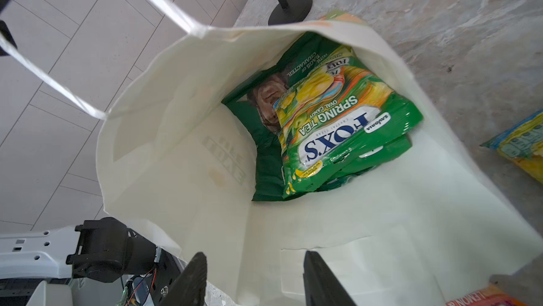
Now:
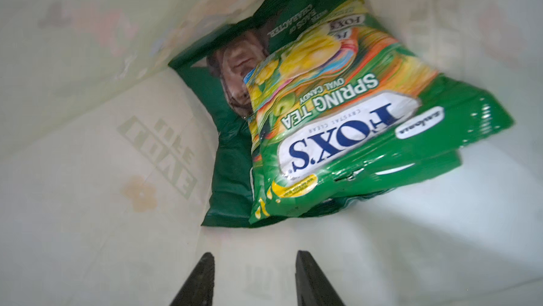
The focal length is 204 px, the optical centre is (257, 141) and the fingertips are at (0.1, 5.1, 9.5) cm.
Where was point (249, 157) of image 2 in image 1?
[280, 158]
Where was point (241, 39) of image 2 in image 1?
[269, 80]
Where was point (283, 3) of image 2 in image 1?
[296, 54]
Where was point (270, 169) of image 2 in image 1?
[294, 162]
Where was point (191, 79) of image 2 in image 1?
[236, 110]
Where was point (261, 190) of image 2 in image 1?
[289, 176]
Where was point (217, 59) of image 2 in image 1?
[253, 94]
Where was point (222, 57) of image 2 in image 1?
[257, 92]
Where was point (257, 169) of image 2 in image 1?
[286, 165]
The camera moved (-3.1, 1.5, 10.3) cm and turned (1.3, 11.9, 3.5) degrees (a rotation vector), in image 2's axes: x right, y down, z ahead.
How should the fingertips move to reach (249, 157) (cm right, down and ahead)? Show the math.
Match in image 1: (280, 158)
Lens distortion: small, but non-square pixels can throw off triangulation
Depth by eye ≈ 20.1 cm
Right of the camera ≈ -0.8 cm
Down from the camera ≈ 1.4 cm
Offset = (right, down, depth) − fingertips = (-0.8, 1.4, 20.1) − (0.1, 5.1, 9.5) = (-0.9, -3.7, 10.6) cm
Would closing now pinch that exact spot? no
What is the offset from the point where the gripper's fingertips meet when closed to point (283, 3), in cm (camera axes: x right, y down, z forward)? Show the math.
Match in image 1: (296, 54)
Lens distortion: small
With the camera's turn undone = (296, 54) rotated by (-1.3, -11.9, -3.5) degrees = (248, 60)
Parallax in y = 60 − 3 = 57 px
Pixels from centre = 60 − 141 = -81 px
Depth = (focal length × move down − pixels from centre × move ahead) / parallax = (204 × 1.5 − (-81) × 10.3) / 57 = (306 − (-834.3)) / 57 = 1140.3 / 57 = 20.0 cm
Right of the camera ≈ 2.6 cm
Down from the camera ≈ -12.6 cm
Offset = (right, down, depth) − fingertips = (2.6, -12.6, 20.0) − (0.1, 5.1, 9.5) = (2.5, -17.7, 10.5) cm
Would closing now pinch that exact spot? no
